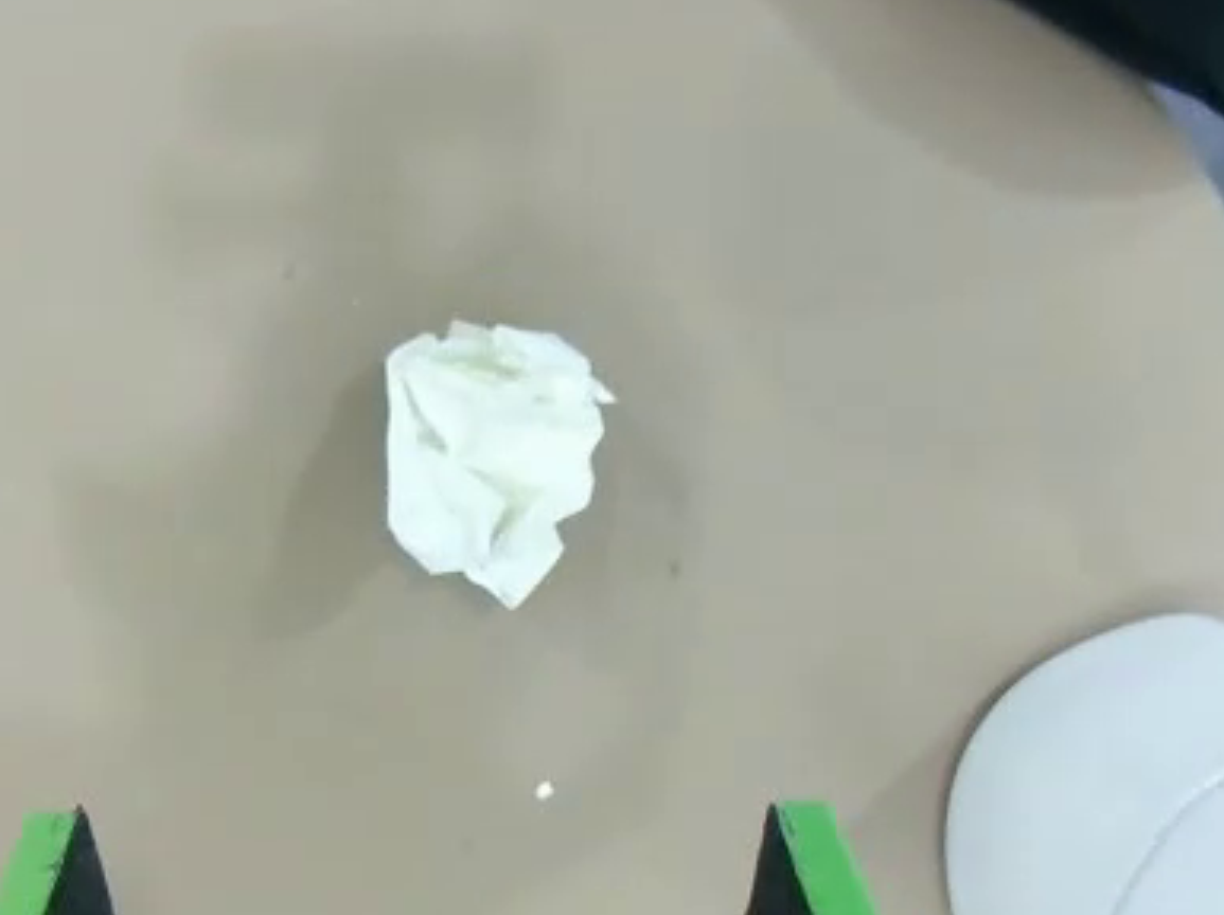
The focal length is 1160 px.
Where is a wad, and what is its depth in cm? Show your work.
Position in the image: (494, 452)
Opposite edges: (455, 573), (512, 329)
Size in the image = √((512 − 455)² + (573 − 329)²) = 251 px
True size ≈ 6.0 cm
Depth = focal length × true size ÷ size in the image = 1160 × 6.0 ÷ 251 = 27.7 cm
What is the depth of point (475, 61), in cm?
26.6
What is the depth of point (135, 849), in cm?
30.8
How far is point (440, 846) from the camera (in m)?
0.320
